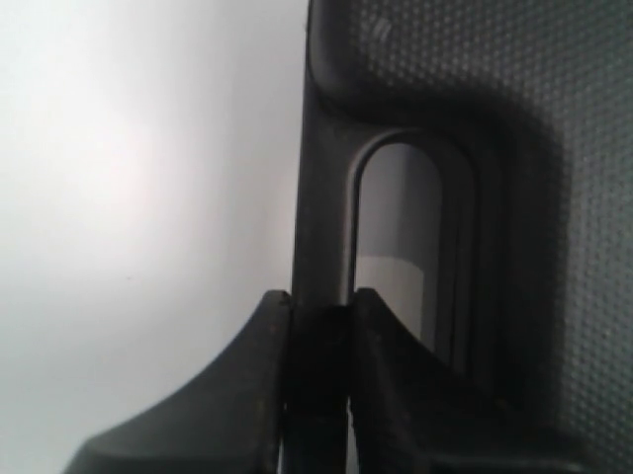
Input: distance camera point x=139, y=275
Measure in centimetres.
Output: Its depth is about 15.8 centimetres.
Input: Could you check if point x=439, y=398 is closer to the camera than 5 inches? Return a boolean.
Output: true
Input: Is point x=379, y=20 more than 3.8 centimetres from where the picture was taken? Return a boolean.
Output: true
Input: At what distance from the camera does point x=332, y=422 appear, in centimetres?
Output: Close to 10.7 centimetres.
